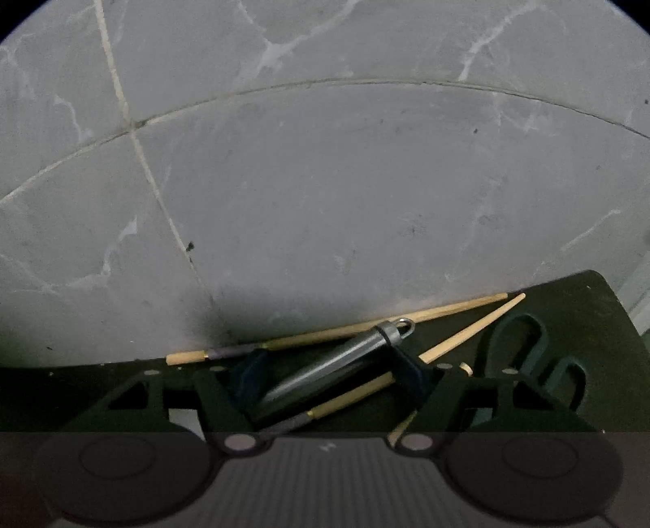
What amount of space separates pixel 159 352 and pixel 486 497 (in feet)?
0.627

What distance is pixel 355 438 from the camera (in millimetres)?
57

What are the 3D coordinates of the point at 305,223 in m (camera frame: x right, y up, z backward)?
(-0.012, 0.025, -0.117)

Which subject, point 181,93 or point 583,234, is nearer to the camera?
point 181,93

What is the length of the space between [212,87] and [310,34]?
0.031 m

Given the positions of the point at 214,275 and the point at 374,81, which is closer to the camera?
the point at 374,81

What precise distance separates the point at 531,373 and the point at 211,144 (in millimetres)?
202

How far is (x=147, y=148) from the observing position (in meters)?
0.075

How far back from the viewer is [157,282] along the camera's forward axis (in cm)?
12.2

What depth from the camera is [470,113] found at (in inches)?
3.44

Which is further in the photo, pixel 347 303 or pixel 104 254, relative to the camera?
pixel 347 303

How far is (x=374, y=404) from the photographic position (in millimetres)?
152

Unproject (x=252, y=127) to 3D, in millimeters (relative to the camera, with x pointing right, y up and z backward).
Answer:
(-26, 49, -81)

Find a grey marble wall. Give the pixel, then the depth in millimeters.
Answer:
(325, 183), 104 millimeters

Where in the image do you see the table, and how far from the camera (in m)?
(589,309), 0.178 m

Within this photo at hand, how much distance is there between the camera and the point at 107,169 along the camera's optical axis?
75 mm

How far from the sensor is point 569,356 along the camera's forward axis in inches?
6.06

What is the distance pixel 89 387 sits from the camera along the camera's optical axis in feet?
0.515
